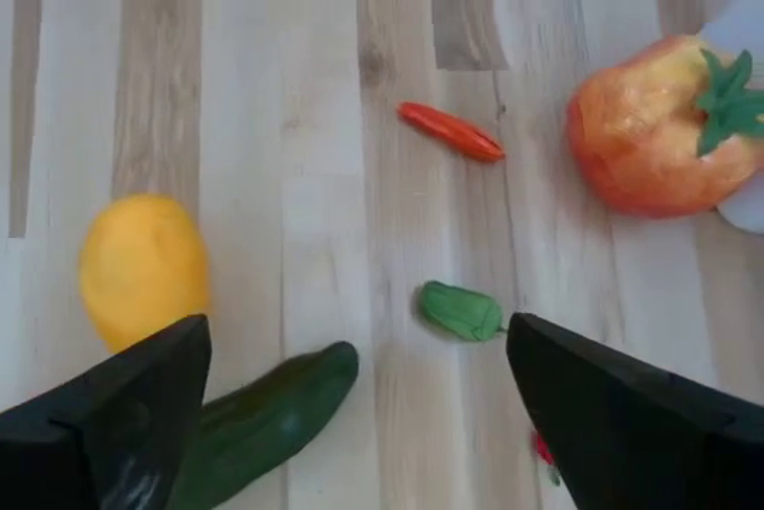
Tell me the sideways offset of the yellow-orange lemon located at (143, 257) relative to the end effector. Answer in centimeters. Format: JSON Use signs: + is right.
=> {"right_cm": -8.0}
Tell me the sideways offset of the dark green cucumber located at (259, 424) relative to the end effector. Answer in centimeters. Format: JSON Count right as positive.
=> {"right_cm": -3.5}
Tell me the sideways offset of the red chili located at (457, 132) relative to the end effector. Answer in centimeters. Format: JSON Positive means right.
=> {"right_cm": 6.2}
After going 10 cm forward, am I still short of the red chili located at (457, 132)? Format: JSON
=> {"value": true}
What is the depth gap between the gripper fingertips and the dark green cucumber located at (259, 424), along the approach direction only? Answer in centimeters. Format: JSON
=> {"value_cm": 6.3}
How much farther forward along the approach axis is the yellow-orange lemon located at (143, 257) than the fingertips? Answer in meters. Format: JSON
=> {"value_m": 0.077}
